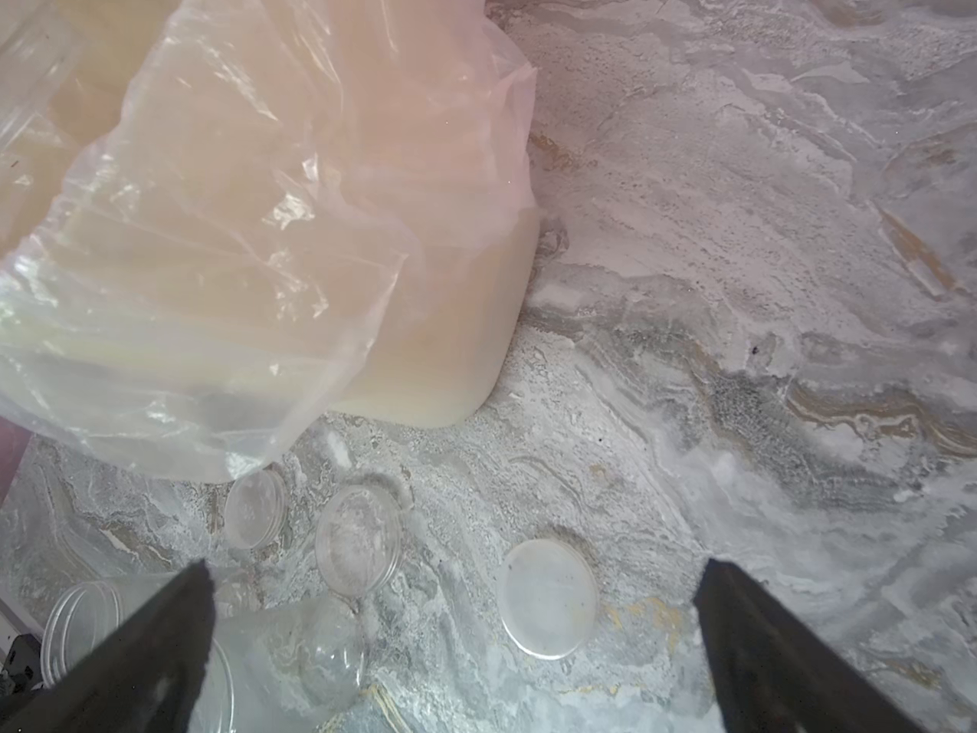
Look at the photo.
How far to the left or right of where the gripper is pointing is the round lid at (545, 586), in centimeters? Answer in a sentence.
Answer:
The TCP must translate sideways to align with the round lid at (545, 586), by 5.1 centimeters to the right.
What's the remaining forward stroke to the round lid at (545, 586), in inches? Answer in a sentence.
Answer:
The remaining forward travel before the fingers are even with the round lid at (545, 586) is 5.2 inches.
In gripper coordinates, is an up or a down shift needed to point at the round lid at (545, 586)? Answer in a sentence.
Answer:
In the gripper frame, the vertical direction toward the round lid at (545, 586) is down.
